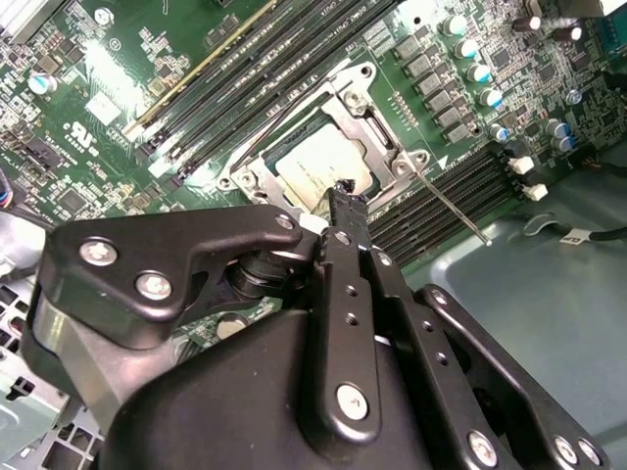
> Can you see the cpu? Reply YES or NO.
YES
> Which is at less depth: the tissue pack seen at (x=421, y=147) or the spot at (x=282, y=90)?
I'd need a view that shows the tissue pack, and this one doesn't.
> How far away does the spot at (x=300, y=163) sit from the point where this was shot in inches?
8.1 inches
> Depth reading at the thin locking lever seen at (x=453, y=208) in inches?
8.9 inches
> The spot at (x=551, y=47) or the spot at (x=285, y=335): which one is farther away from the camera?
the spot at (x=551, y=47)
